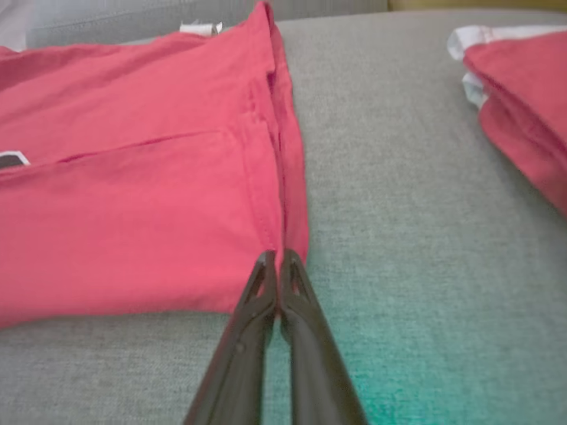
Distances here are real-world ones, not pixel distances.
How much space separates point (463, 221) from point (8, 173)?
0.224m

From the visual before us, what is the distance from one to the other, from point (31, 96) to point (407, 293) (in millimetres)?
260

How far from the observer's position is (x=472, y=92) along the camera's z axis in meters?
0.163

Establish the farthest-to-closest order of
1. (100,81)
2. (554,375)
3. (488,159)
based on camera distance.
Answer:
(100,81) → (488,159) → (554,375)

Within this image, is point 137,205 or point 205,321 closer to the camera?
point 205,321

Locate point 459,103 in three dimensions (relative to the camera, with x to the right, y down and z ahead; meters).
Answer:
(0.099, -0.061, 0.169)

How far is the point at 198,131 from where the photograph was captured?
0.522ft

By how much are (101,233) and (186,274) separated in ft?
0.157

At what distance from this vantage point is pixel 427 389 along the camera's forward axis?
0.304 ft

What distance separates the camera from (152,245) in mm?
122

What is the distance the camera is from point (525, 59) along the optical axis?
0.137 meters

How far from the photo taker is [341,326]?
0.342 ft

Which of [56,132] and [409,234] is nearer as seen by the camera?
[409,234]

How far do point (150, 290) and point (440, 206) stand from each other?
12.8 cm

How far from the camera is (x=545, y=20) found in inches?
10.10

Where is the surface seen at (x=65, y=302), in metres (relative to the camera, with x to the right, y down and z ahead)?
(-0.087, 0.036, 0.109)

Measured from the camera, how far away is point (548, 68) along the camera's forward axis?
5.07 inches

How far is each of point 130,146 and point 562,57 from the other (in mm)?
211

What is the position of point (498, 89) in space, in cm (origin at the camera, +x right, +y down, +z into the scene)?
(9.6, -5.5, 13.4)

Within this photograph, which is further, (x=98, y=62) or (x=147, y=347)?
(x=98, y=62)

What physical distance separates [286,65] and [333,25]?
0.274ft

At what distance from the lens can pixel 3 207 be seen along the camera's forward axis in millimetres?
137

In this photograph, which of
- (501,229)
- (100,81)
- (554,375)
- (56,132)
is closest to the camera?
(554,375)
